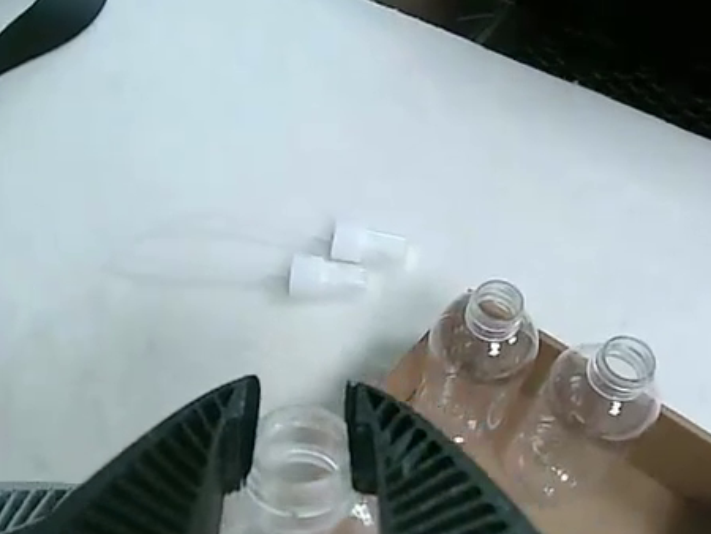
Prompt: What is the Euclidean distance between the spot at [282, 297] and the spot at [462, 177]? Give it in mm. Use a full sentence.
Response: A string stretched from the spot at [282, 297] to the spot at [462, 177] would measure 143 mm.

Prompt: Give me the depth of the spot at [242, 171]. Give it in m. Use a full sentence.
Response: Along the camera's viewing axis, the spot at [242, 171] is 0.450 m out.

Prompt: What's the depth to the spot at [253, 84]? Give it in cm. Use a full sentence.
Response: From the viewpoint of this photo, the spot at [253, 84] is 49.9 cm away.

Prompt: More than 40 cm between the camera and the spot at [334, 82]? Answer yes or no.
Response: yes

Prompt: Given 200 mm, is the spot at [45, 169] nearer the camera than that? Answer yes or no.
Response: no

